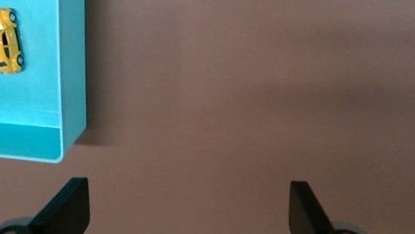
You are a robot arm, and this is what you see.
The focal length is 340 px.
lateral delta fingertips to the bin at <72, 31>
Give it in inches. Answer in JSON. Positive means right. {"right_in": -7.6}
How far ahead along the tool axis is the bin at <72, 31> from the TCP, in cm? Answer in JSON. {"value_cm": 33.9}
